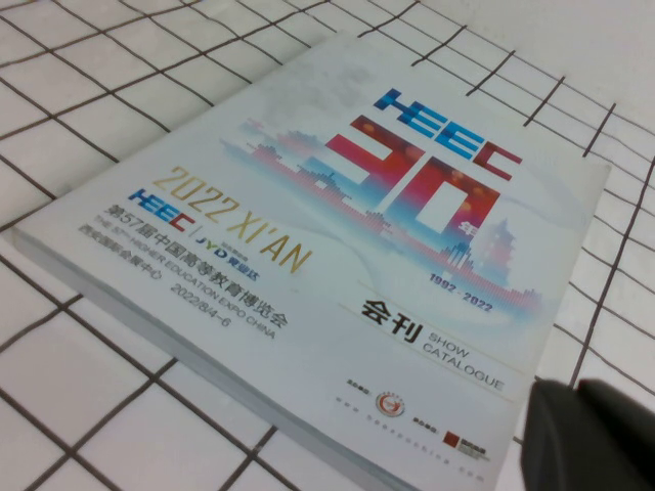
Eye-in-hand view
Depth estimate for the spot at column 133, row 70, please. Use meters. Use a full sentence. The image puts the spot at column 133, row 70 at a depth of 0.358 m.
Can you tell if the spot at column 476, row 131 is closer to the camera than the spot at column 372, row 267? No.
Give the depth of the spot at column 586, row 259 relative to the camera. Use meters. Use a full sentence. The estimated depth of the spot at column 586, row 259 from the camera is 0.369 m.
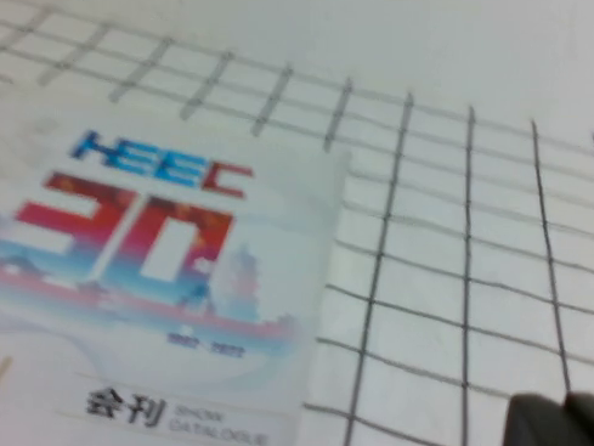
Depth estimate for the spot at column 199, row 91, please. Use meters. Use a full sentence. The image puts the spot at column 199, row 91 at a depth of 0.495 m.
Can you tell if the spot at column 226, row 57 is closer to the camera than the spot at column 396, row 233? No.
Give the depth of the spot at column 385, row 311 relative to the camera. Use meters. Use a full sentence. The estimated depth of the spot at column 385, row 311 from the camera is 0.360 m.
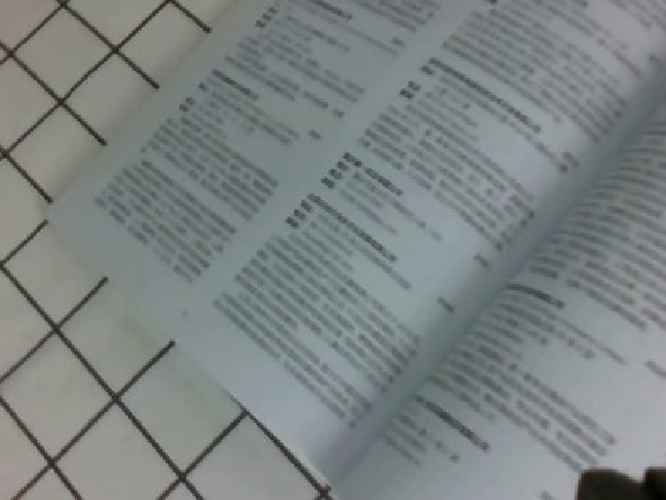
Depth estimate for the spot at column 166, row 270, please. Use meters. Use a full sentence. The image puts the spot at column 166, row 270 at a depth of 0.395 m.
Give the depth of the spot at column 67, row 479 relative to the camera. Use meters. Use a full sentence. The estimated depth of the spot at column 67, row 479 from the camera is 0.372 m.
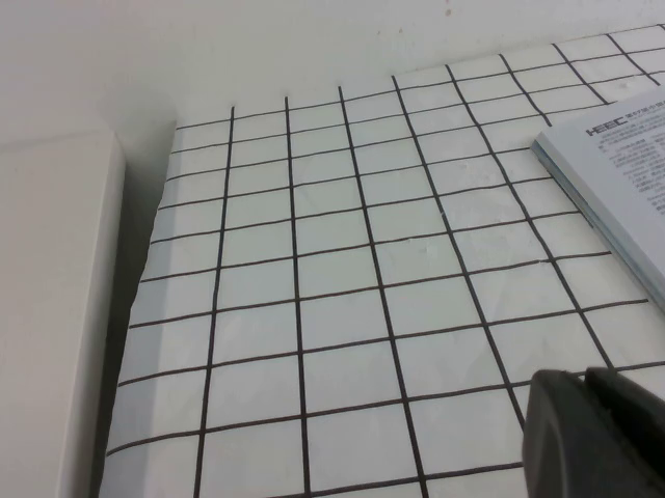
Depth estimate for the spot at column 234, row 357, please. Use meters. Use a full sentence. The image puts the spot at column 234, row 357 at a depth of 0.329 m.
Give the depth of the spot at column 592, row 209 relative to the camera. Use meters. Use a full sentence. The estimated depth of the spot at column 592, row 209 from the camera is 0.372 m.
